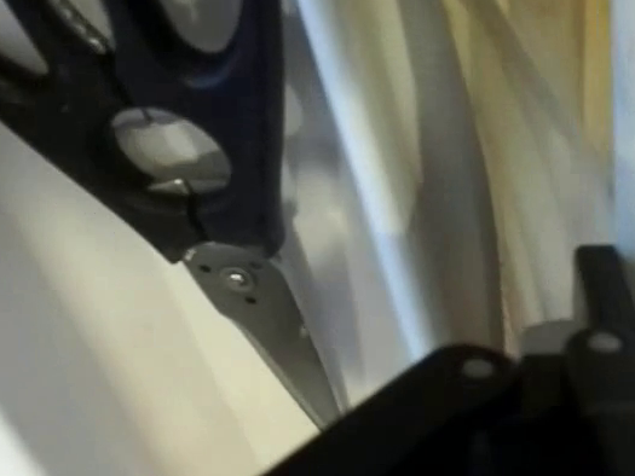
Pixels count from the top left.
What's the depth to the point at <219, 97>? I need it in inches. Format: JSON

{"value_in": 7.8}

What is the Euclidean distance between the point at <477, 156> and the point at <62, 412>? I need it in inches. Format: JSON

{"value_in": 4.9}

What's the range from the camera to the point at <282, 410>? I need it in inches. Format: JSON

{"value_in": 10.9}

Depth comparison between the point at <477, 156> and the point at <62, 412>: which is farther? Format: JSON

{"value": "point at <62, 412>"}

